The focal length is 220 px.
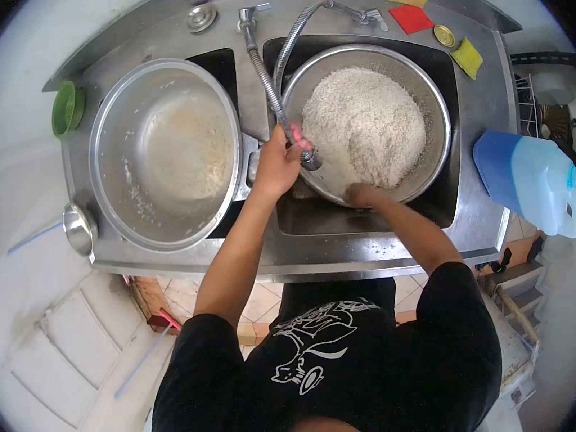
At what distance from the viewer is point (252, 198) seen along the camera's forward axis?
348mm

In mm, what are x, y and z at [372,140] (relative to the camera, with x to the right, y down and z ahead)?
(251, -226, 598)

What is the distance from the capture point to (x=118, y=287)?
1.483 m

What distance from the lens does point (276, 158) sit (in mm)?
337

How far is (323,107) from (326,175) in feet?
0.691

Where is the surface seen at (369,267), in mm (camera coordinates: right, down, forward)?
(203, 127, 515)

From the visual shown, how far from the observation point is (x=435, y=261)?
1.109ft

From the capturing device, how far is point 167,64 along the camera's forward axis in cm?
34.6

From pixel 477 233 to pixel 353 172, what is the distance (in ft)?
1.464

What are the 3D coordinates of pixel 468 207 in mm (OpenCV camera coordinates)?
(480, -29, 444)

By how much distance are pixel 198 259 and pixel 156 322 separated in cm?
204.1

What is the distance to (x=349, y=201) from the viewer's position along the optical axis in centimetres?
63.5

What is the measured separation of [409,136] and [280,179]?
1.484 ft

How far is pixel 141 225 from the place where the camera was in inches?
22.10

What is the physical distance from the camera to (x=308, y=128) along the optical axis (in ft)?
2.110

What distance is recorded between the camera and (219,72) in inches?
15.65
